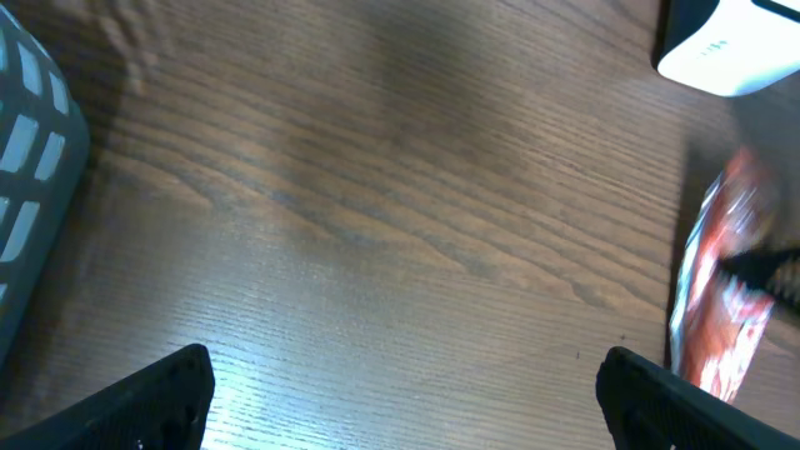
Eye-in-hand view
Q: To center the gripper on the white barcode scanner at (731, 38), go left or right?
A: Right
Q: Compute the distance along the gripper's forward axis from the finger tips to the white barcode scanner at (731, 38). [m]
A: 0.227 m
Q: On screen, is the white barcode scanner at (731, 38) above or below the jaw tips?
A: Above
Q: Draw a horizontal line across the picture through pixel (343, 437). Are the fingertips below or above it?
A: Above
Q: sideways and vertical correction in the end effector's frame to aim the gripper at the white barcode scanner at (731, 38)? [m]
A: Right 0.220 m / up 0.066 m
